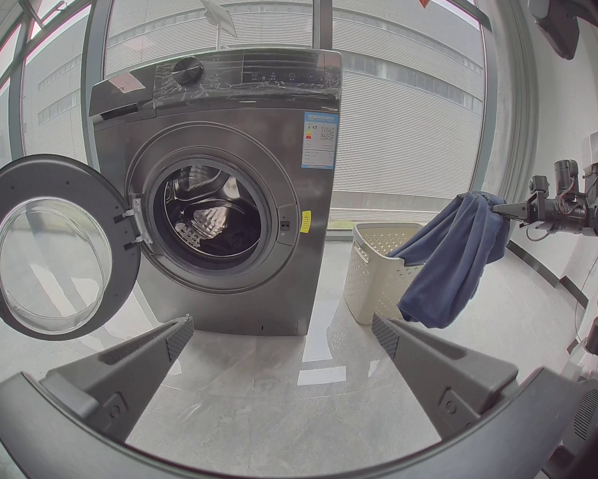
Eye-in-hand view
Q: Point (229, 295) or point (281, 353): which one is nearer the camera?
A: point (229, 295)
Q: How far does point (285, 307) lie from the point of view of this shot in centimetres? No need to be exact. Leave out the unit.
A: 57
Q: camera to point (286, 273) distance pls
Answer in centimetres. No need to be exact. Leave out the unit.
A: 50
